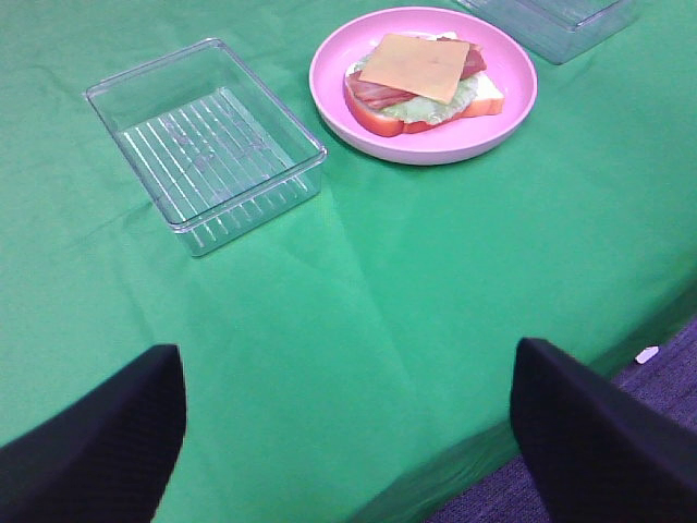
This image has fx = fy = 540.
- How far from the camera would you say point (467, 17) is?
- 55 centimetres
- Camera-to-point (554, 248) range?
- 42 centimetres
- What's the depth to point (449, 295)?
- 40 centimetres
